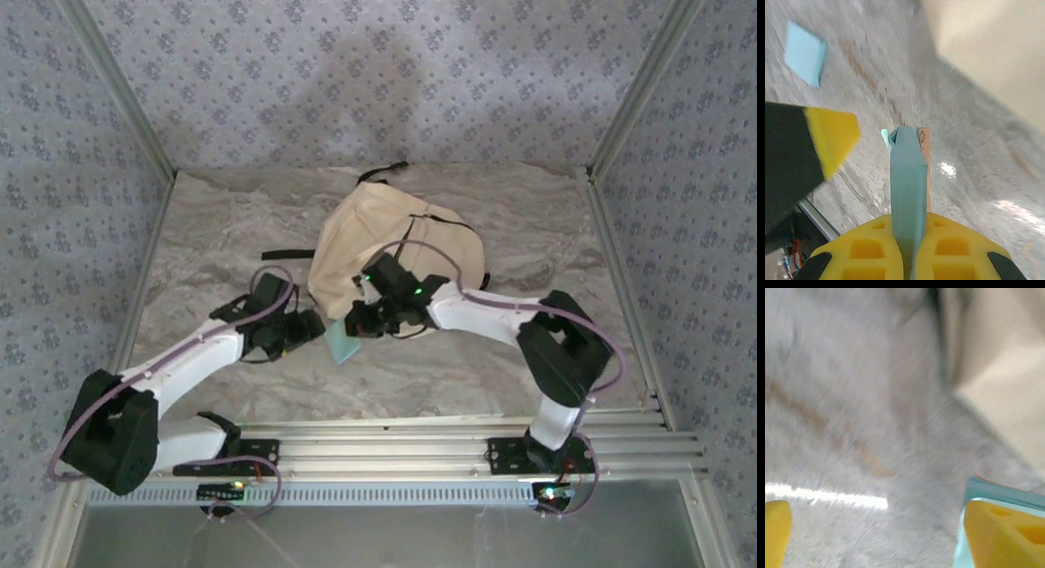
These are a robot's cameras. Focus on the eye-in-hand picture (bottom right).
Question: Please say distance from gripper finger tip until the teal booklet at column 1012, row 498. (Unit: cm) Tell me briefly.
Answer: 6.3 centimetres from the fingertips.

